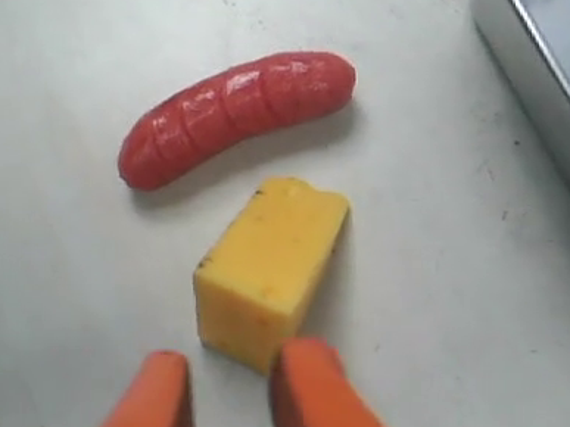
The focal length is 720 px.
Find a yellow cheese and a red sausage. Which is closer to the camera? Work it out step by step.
Yellow cheese: pixel (271, 271), depth ~ 23.2 cm
Red sausage: pixel (236, 117), depth ~ 27.5 cm
Compare the depths: 23.2 < 27.5
Answer: yellow cheese
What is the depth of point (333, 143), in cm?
28.7
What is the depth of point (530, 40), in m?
0.214
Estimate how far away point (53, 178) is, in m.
0.302
